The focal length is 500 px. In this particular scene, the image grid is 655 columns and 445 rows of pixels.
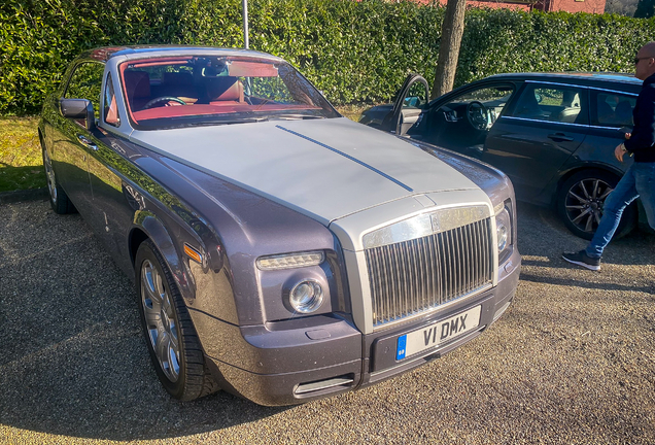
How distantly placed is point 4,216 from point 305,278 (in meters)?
4.72

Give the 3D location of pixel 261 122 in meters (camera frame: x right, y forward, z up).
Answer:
(-0.48, 3.63, 0.73)

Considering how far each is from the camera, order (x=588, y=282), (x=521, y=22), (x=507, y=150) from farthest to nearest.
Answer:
(x=521, y=22)
(x=507, y=150)
(x=588, y=282)

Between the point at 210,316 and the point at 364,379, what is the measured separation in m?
0.75

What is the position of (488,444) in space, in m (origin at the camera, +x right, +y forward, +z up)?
(0.79, 2.47, -1.09)

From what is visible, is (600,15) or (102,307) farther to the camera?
(600,15)

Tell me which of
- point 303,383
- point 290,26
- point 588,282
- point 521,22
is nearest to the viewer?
point 303,383

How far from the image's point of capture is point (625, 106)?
4906 mm

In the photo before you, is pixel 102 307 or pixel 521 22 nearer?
pixel 102 307

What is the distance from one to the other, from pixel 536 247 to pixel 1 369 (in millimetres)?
4579

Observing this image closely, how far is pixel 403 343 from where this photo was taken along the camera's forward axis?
2.32 meters

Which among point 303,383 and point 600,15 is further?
point 600,15

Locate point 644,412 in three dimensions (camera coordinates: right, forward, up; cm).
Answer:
(173, 274, -104)

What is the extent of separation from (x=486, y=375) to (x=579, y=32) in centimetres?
1401

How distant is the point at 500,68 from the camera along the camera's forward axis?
13562mm

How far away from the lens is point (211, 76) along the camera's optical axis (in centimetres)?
391

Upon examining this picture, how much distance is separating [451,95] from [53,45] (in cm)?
632

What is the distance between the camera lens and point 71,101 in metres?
3.54

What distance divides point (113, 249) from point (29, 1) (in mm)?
6382

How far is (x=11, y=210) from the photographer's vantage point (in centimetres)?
563

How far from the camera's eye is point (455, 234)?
8.19 ft

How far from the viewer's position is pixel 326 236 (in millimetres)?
2211

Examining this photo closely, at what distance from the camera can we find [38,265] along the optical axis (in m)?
4.28
